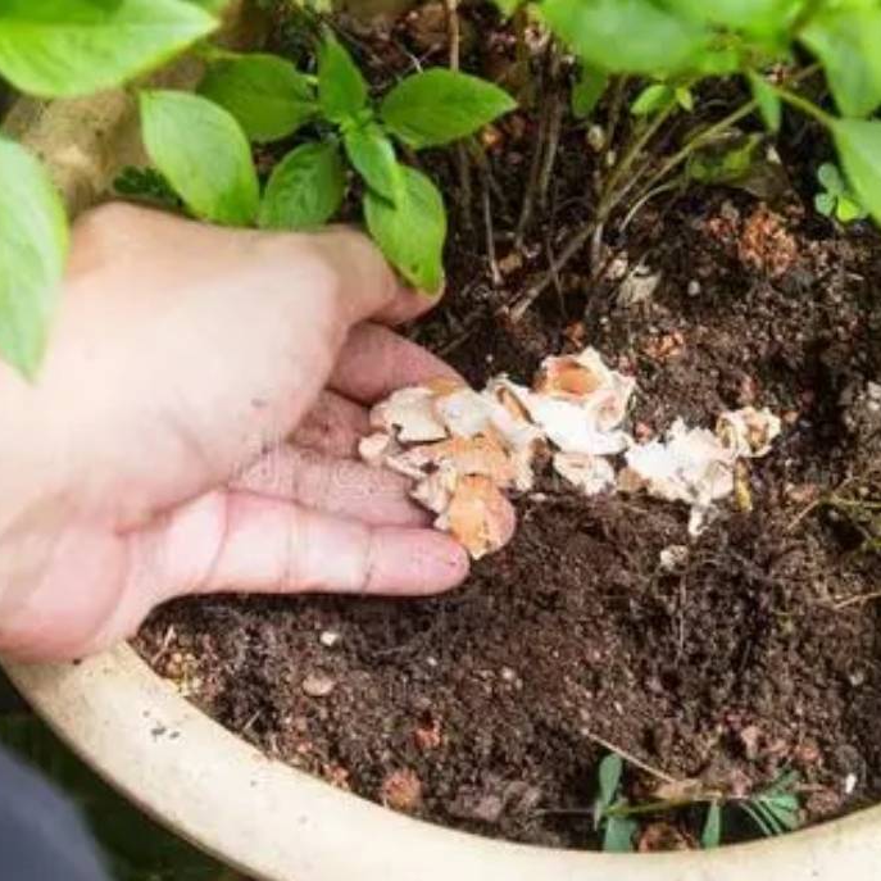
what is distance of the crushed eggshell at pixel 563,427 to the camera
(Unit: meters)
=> 0.713
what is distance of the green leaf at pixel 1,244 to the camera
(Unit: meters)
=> 0.571
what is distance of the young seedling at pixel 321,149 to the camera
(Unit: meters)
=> 0.665
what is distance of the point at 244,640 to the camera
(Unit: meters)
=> 0.696
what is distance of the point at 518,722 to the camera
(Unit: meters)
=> 0.693
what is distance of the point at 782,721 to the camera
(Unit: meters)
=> 0.688
